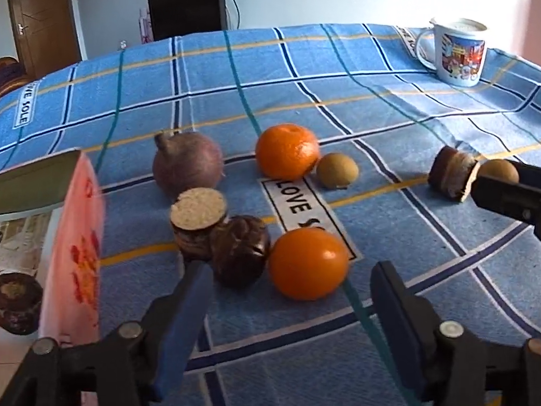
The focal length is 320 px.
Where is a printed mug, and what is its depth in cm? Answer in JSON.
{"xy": [459, 40], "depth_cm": 37.8}
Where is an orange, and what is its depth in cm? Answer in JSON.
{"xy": [306, 261], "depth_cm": 14.0}
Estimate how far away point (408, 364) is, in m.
0.065
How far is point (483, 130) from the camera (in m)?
0.300
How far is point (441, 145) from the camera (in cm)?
26.8
